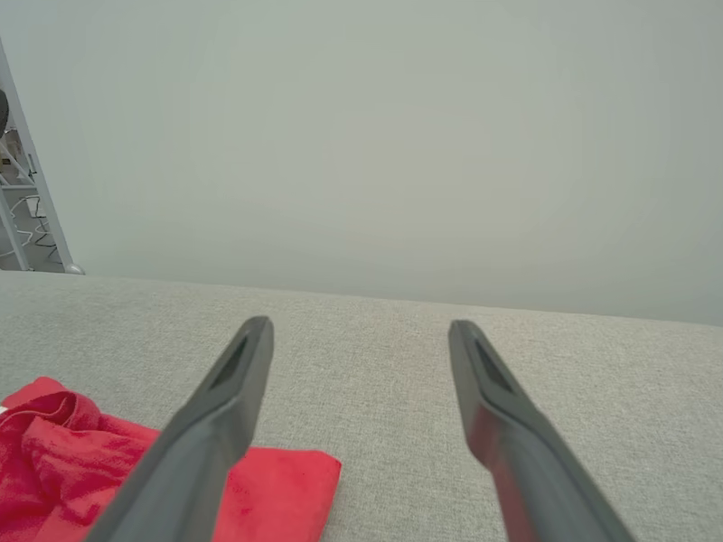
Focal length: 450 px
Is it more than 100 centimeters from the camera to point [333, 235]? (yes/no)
no
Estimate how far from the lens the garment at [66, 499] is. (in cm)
20.0
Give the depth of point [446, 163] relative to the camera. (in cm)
59.4
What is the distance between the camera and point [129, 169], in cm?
72.0
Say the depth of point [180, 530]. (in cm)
6.0
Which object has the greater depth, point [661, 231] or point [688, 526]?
point [661, 231]
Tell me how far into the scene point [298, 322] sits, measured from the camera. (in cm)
41.8
